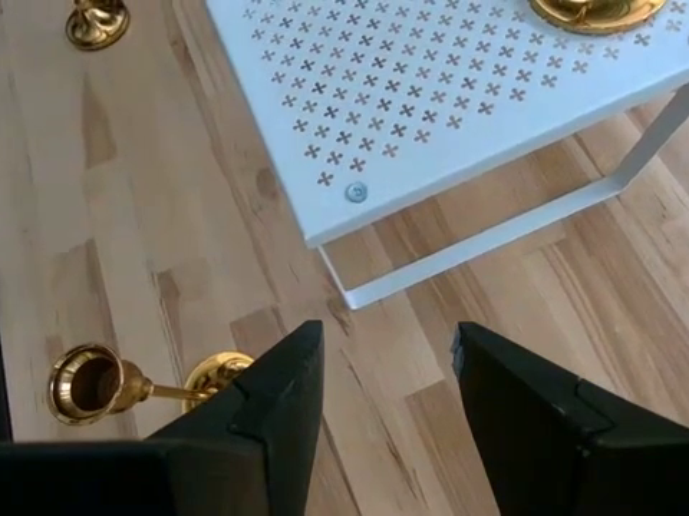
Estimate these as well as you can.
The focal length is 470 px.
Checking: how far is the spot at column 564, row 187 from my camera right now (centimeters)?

35.7 cm

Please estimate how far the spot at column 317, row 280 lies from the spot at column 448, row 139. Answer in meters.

0.181 m

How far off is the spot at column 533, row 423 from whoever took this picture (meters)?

0.070 m

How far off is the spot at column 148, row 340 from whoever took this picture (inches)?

14.4 in

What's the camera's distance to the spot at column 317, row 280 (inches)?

14.2 in

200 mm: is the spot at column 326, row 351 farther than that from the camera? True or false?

True

